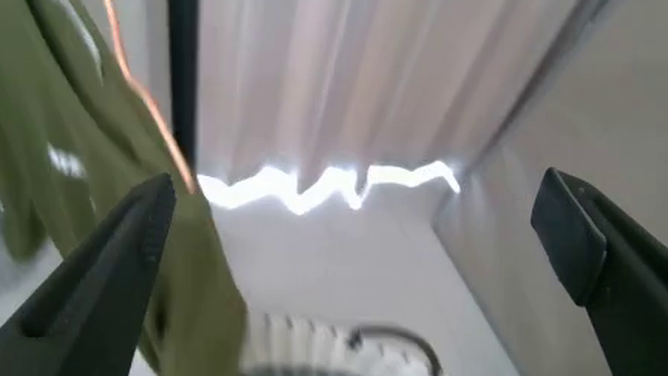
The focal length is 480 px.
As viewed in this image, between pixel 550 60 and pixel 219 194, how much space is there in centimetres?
96.3

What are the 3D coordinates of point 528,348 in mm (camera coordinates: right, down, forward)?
(523, 432, 1305)

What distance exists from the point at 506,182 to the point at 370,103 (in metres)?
0.433

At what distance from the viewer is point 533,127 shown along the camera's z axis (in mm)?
1271

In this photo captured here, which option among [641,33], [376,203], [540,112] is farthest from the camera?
[376,203]

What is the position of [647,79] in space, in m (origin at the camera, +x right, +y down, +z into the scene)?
(0.642, -0.221, 1.009)

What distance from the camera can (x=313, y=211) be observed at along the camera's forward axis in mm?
1468

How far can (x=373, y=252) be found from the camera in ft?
4.724

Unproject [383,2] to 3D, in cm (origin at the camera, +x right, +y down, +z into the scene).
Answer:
(11.4, -42.6, 112.4)

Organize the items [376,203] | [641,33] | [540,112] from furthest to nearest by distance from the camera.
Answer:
[376,203] → [540,112] → [641,33]

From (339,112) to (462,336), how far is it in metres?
0.715

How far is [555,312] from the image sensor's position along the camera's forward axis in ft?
4.023

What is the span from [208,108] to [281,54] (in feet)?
0.771

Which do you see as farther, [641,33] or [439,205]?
[439,205]

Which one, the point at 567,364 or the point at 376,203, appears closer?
the point at 567,364

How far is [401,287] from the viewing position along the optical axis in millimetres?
1399

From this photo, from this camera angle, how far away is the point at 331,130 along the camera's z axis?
1418 mm

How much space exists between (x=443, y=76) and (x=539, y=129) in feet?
0.959

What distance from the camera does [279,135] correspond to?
1.384 metres

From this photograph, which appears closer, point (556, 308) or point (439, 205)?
point (556, 308)

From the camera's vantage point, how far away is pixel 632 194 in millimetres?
1047

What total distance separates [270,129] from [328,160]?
0.247m

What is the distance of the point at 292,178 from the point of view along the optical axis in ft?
4.929
